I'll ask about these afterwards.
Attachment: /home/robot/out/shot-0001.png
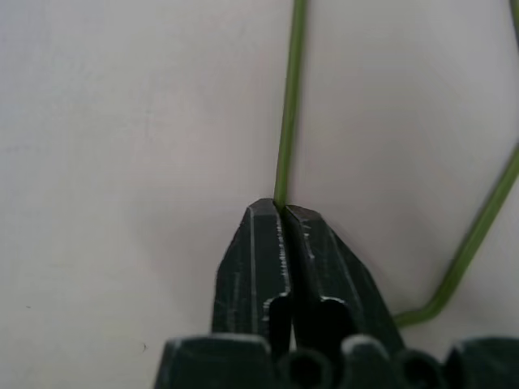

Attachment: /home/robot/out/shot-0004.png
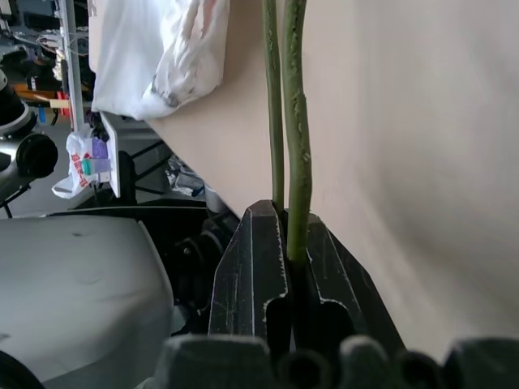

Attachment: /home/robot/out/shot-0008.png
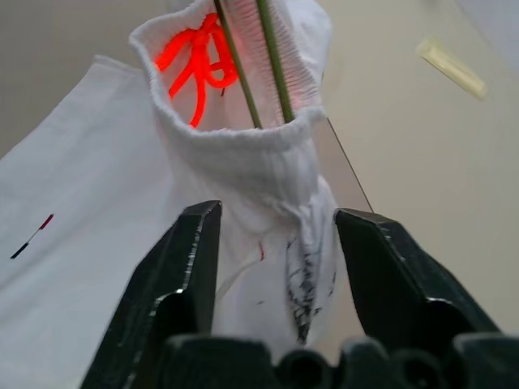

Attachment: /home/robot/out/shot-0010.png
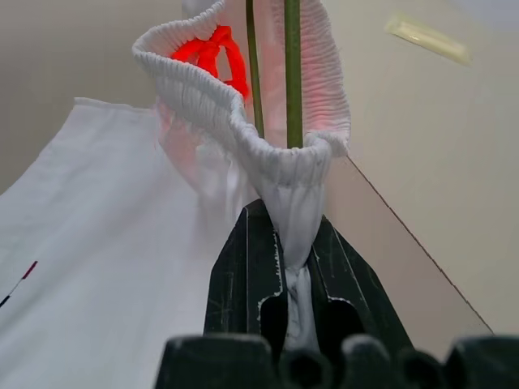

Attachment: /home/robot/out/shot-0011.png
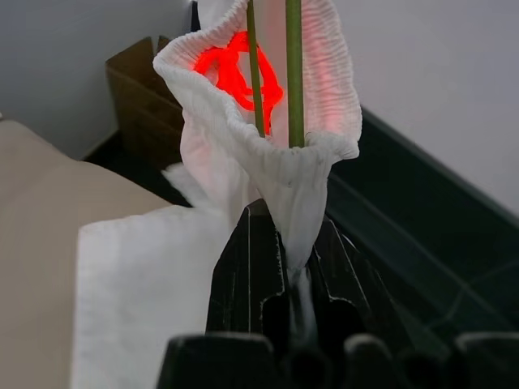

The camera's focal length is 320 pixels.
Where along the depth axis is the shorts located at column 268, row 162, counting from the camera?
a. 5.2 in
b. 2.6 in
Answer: b
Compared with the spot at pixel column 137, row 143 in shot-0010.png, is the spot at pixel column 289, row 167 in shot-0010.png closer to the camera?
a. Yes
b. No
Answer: a
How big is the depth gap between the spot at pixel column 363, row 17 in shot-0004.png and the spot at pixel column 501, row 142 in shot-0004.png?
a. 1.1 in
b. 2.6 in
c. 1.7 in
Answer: a
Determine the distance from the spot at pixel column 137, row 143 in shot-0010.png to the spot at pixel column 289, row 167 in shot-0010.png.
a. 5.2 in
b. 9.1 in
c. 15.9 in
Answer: b
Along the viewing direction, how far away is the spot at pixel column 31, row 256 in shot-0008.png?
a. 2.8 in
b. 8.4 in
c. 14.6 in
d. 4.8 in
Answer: b
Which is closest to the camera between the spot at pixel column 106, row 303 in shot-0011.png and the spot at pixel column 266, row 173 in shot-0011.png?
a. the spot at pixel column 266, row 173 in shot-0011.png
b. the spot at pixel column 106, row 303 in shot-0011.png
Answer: a
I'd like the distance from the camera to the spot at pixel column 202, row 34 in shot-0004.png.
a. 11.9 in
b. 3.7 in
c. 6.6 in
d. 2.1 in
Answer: c
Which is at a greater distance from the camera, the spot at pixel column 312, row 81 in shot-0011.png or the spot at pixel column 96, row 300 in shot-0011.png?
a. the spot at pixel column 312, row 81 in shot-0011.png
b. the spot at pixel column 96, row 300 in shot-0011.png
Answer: b
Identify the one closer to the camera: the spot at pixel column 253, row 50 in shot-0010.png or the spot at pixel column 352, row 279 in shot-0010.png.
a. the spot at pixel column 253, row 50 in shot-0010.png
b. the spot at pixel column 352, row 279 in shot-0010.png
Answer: b
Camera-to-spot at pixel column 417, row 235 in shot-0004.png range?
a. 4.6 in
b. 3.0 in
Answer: a
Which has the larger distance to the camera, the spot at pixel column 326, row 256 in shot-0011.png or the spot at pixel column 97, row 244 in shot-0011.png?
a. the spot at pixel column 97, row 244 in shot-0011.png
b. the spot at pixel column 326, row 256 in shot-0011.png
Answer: a
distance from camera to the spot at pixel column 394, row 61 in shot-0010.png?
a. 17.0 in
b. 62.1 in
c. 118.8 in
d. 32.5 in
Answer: a
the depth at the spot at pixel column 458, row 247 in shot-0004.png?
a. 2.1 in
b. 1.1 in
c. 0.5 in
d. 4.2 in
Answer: d
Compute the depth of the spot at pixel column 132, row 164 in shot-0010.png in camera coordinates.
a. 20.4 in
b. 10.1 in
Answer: b
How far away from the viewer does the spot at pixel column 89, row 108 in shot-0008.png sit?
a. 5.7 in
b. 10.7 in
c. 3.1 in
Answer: b
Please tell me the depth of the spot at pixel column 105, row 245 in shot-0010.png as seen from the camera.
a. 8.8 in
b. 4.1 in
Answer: a
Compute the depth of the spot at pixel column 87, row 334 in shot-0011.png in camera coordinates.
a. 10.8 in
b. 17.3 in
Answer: a
